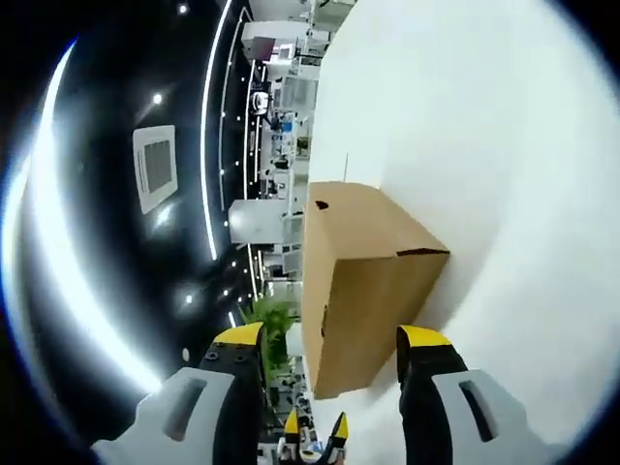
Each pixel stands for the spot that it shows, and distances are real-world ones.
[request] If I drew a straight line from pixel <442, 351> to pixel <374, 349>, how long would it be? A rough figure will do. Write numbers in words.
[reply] Five inches.
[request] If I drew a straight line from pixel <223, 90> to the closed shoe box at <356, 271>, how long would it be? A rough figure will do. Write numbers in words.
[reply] Two hundred twenty-six inches.
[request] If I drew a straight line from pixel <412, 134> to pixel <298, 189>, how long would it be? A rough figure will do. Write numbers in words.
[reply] One hundred twenty-two inches.
